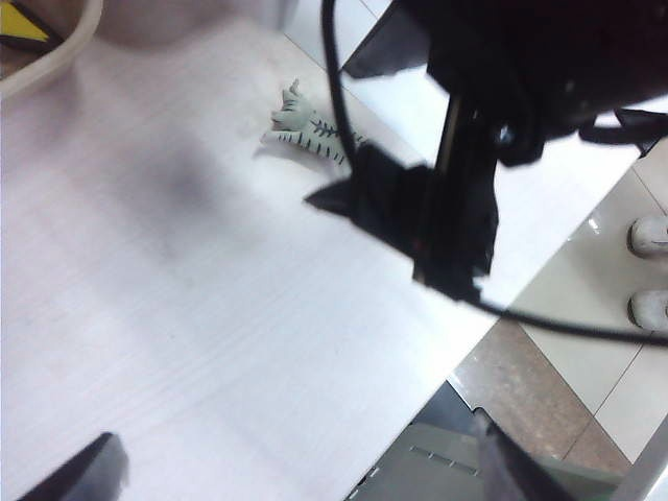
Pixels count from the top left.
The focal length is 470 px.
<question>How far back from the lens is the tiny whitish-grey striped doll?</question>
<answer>About 0.261 m</answer>
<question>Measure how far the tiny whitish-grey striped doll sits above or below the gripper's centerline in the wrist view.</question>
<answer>Up: 0.013 m</answer>
